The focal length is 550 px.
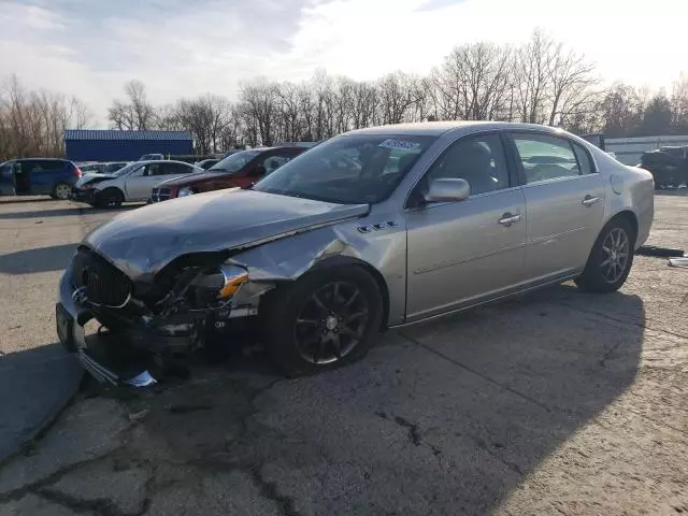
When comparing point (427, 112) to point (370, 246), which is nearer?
point (370, 246)

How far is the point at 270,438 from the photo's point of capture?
277 cm

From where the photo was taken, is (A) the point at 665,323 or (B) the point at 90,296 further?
(A) the point at 665,323

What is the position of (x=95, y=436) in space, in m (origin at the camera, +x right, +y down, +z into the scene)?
(-1.27, 0.92, 2.80)

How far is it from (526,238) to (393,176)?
1.25 metres

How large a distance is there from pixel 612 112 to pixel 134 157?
62.0 metres

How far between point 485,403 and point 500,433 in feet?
1.12

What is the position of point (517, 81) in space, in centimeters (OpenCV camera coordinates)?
(2115, -2155, 6662)

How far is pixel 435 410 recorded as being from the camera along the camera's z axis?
3062 millimetres

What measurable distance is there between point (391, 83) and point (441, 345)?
3101 inches

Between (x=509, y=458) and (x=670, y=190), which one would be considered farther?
(x=670, y=190)

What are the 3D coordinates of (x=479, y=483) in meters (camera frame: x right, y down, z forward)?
(0.59, 0.98, 2.39)

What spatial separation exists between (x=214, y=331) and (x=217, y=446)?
628 millimetres

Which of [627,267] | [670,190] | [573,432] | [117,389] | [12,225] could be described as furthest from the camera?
[670,190]

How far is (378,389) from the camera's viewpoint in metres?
3.31

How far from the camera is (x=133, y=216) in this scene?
12.4 feet

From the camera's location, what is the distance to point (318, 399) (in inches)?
125

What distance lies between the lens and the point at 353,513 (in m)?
2.20

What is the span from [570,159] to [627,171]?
839 millimetres

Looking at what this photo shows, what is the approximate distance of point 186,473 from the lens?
2.47m

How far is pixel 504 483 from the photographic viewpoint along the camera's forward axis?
7.84ft

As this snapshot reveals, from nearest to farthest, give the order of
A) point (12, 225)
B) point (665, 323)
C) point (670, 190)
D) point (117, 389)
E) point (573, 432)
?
point (573, 432)
point (117, 389)
point (665, 323)
point (12, 225)
point (670, 190)

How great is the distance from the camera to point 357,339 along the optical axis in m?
3.56
